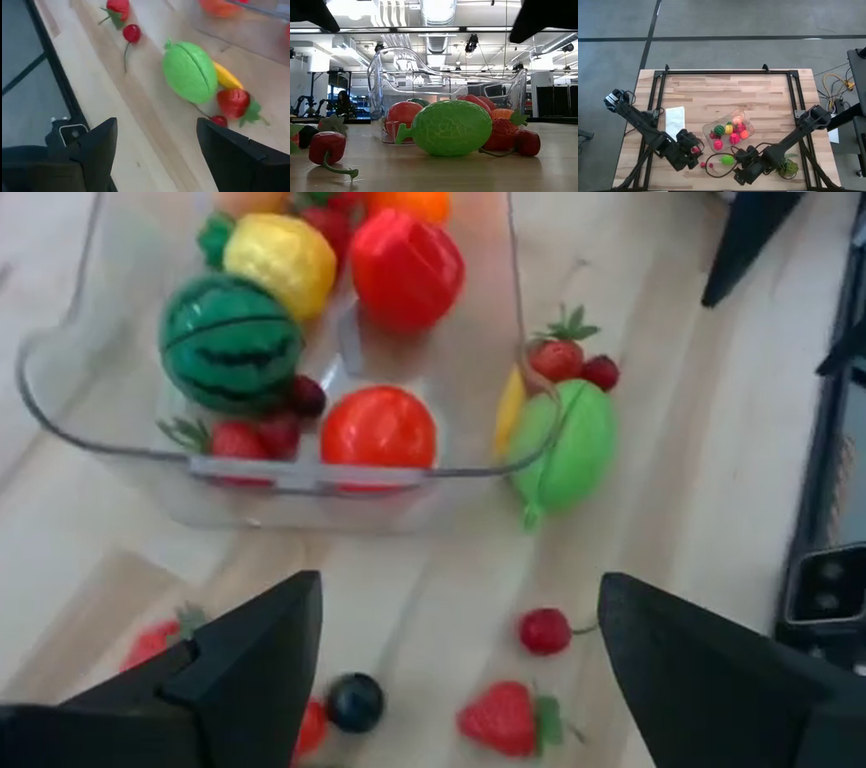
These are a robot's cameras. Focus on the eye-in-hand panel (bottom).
<question>How far ahead of the fingertips is the yellow fruit at <279, 263>, measured along the gripper's pointing direction?</question>
<answer>approx. 0.182 metres</answer>
<question>What left-right and up-down translation of the end effector aligns it with the striped melon at <228, 343>, leaving depth alone?</question>
<answer>left: 0.086 metres / up: 0.039 metres</answer>
<question>How far ahead of the fingertips is the striped melon at <228, 343>, measured along the gripper's pointing direction?</question>
<answer>approx. 0.135 metres</answer>
